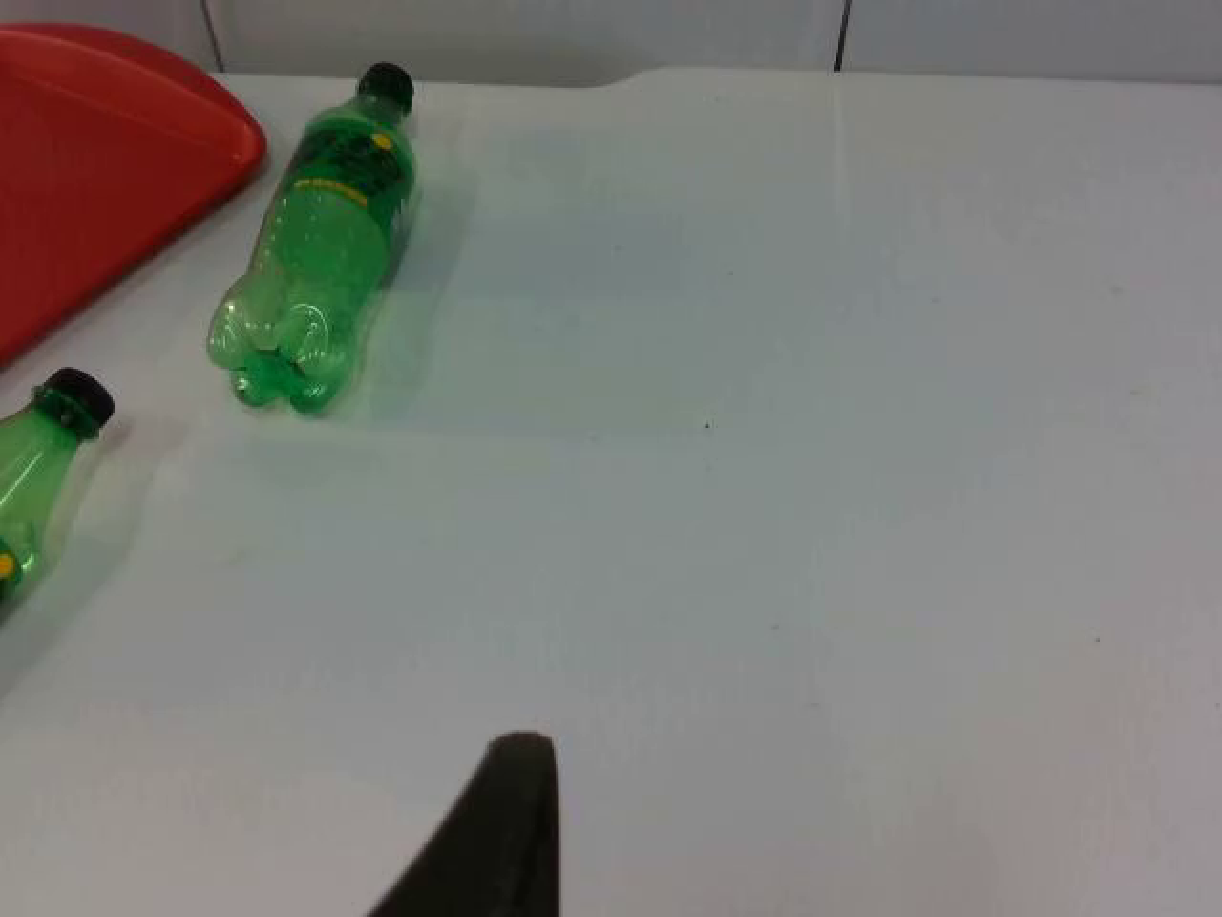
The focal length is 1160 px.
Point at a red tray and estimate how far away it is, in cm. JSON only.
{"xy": [125, 144], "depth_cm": 67.0}
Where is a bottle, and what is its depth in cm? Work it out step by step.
Pixel: (287, 329)
Edges: (268, 209), (391, 270)
Apparent span = sqrt((391 - 268)**2 + (270 - 209)**2) = 137 px
Actual span ~ 6.2 cm
Distance from the camera = focal length * actual span / apparent span = 1160 * 6.2 / 137 = 52.5 cm
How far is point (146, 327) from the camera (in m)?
0.577
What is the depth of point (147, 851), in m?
0.401
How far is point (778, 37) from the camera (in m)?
0.707
